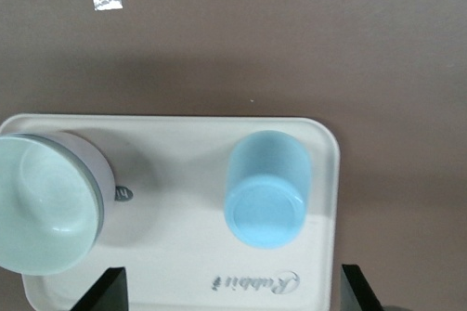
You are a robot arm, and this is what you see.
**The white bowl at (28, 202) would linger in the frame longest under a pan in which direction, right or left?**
left

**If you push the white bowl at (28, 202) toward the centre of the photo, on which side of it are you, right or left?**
left

